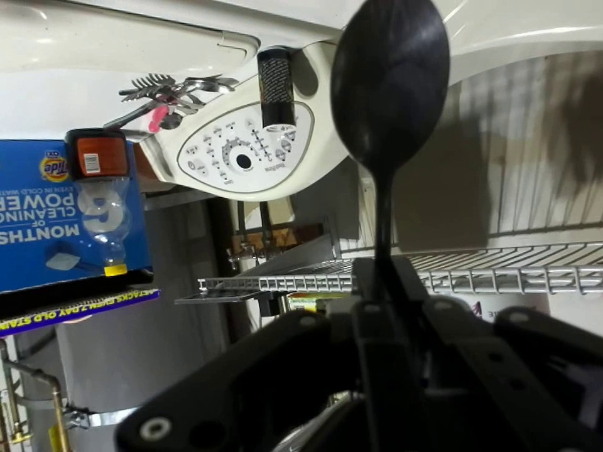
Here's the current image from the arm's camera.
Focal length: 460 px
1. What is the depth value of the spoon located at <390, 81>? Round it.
Approximately 15 cm
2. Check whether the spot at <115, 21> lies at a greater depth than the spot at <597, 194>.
No
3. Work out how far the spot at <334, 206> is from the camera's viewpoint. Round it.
Approximately 109 cm
